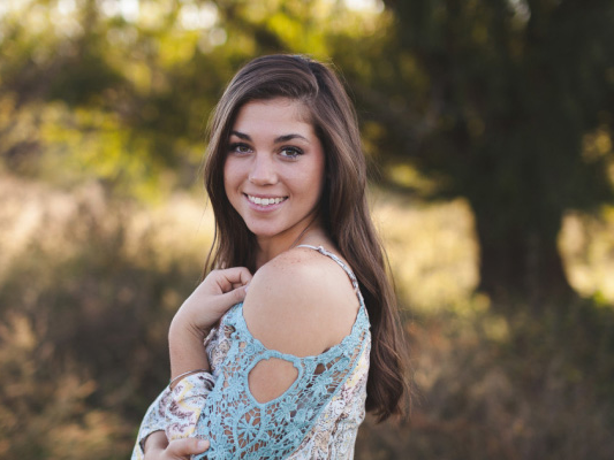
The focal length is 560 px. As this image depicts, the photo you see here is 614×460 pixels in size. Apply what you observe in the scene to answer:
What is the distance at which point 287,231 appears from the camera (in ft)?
5.52

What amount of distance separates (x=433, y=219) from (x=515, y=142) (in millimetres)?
8645

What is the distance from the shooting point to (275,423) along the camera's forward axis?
4.26ft

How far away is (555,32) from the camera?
515 cm

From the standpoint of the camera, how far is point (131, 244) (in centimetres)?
654

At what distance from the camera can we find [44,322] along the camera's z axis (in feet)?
15.6

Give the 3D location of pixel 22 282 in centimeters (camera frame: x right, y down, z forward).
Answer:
(-284, 52, 544)

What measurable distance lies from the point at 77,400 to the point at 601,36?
16.9 feet

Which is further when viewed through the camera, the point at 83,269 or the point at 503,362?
the point at 83,269

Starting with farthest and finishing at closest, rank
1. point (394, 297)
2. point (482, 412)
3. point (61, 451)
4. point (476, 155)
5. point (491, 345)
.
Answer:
point (476, 155), point (491, 345), point (482, 412), point (61, 451), point (394, 297)

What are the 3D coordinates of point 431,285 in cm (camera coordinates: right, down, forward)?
(164, 74, 756)

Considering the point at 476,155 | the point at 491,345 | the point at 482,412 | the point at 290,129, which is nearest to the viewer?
the point at 290,129

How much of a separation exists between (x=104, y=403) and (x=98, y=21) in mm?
4535

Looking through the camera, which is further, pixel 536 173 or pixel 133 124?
pixel 133 124

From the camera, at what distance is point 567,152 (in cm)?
525

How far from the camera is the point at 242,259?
1.93 m

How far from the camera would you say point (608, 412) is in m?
4.19

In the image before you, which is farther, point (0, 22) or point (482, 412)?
point (0, 22)

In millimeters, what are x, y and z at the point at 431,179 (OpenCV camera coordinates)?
(1509, -611, 6973)

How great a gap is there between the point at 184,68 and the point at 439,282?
4.36 m

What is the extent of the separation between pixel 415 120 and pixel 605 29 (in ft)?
7.11

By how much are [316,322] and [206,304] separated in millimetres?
405

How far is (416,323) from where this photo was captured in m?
5.64
